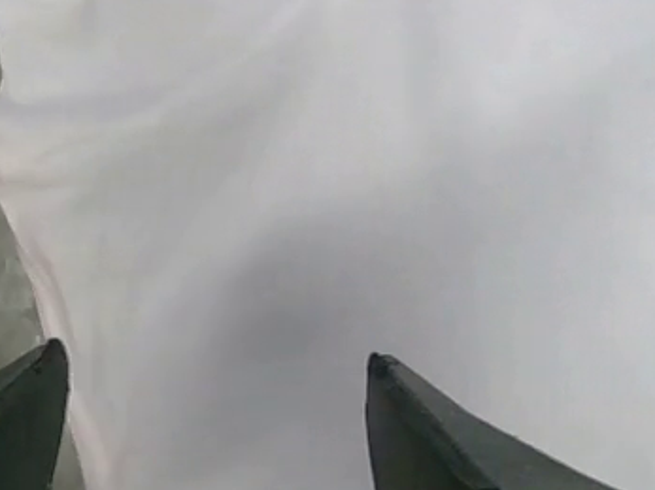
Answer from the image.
From the camera's viewpoint, is the spot at column 412, row 402 closer in than the spot at column 425, row 274? Return a boolean.
True
how far away is the spot at column 6, row 317 from the camera in this shot
10.3in.
Camera distance of the spot at column 486, row 330?
11.4in.
What's the camera's distance to the spot at column 8, row 80?
10.6in.
Determine whether the spot at column 23, row 123 is located at a distance greater than 20in from the camera. Return a boolean.
False
What is the depth value of the spot at column 595, row 328?
11.6in.
